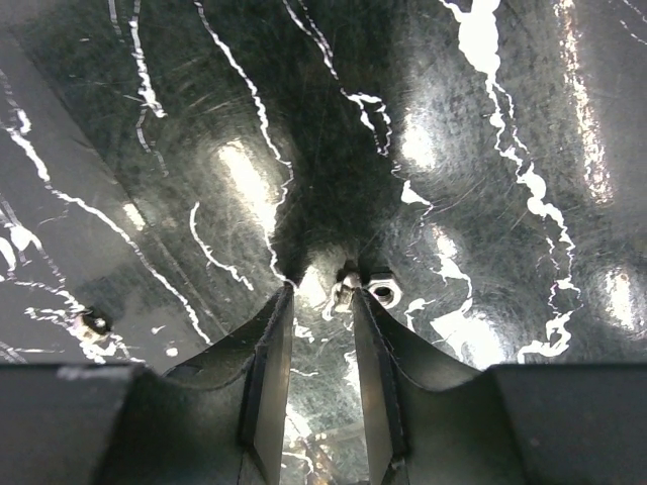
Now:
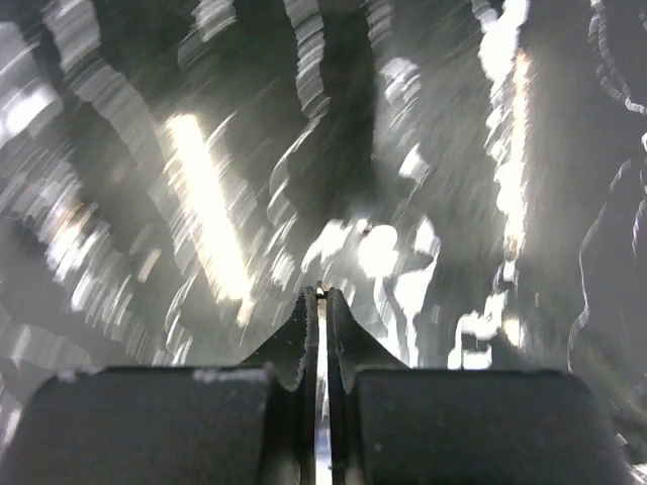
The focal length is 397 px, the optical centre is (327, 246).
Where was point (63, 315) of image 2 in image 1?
hidden
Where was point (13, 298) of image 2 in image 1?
hidden
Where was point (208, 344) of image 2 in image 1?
hidden
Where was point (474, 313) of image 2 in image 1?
[535, 342]
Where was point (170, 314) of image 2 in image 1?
hidden
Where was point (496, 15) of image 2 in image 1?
[461, 7]
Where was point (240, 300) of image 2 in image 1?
hidden
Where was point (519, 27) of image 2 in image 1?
[494, 12]
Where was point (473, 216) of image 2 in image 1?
[502, 240]
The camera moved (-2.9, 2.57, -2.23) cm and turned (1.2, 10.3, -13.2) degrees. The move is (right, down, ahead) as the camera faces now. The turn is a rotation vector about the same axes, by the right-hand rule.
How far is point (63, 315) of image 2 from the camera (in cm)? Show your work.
Match in image 1: hidden, so can't triangulate
Estimated depth: about 19.6 cm
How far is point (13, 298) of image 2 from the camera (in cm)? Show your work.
Match in image 1: hidden, so can't triangulate
Estimated depth: about 19.1 cm
